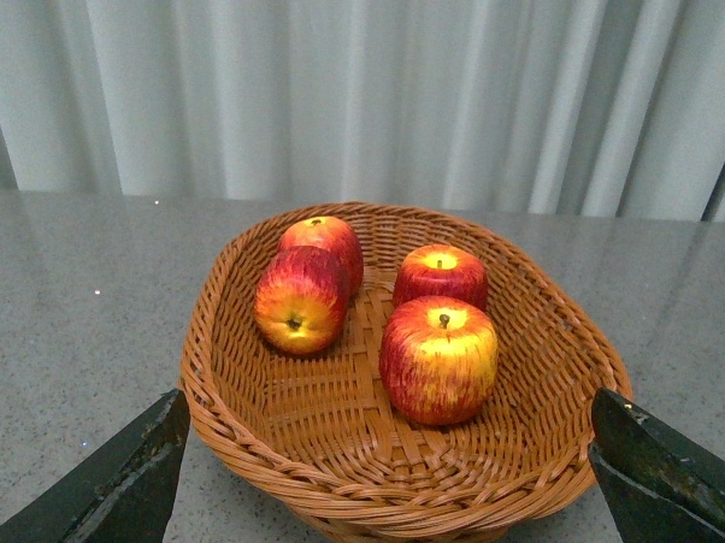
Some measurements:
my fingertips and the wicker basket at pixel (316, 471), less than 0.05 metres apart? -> No
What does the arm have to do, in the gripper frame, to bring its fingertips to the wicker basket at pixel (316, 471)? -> 0.018 metres left, then 0.082 metres down, then 0.049 metres forward
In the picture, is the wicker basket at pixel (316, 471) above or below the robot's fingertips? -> Below
